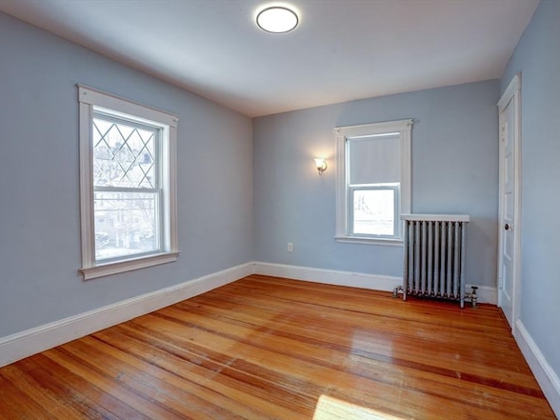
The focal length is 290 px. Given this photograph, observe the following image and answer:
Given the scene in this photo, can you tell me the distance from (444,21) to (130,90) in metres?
2.78

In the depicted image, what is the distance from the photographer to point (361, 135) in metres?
3.80

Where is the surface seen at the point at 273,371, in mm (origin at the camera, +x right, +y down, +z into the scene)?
(-40, 1097, 1985)

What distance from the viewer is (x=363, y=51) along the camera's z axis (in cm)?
257

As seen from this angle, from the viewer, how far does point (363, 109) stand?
149 inches

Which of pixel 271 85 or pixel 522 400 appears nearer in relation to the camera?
pixel 522 400

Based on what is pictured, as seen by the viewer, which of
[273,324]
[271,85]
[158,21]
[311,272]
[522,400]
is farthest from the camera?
[311,272]

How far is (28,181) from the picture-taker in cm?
221

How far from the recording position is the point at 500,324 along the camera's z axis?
265cm

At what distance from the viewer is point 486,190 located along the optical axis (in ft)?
10.4

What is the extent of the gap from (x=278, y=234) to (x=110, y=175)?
242cm

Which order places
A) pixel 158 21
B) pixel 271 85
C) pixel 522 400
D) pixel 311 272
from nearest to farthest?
pixel 522 400
pixel 158 21
pixel 271 85
pixel 311 272

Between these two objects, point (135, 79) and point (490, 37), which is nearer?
point (490, 37)

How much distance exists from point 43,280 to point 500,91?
4.60 m

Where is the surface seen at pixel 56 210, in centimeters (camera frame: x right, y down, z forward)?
(-177, 1, 236)

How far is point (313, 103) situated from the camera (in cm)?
397

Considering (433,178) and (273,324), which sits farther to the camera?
(433,178)

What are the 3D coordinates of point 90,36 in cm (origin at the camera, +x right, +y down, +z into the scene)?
(-150, -138, 236)

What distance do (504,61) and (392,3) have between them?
1.58 meters

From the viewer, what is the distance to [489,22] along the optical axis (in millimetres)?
2131

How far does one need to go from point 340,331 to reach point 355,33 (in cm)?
249

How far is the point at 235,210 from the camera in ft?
14.2

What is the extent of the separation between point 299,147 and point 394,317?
257 cm
